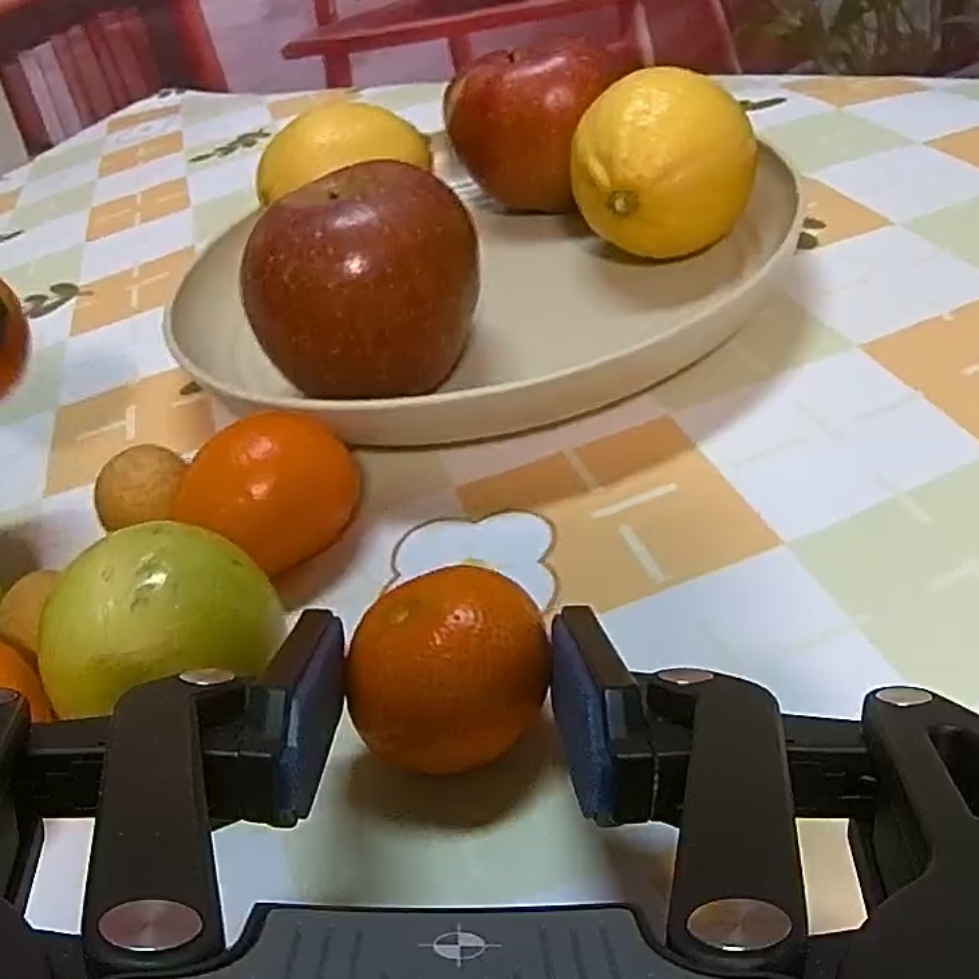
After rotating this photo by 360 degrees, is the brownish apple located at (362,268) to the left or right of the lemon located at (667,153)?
left
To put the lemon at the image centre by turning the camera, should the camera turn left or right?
right
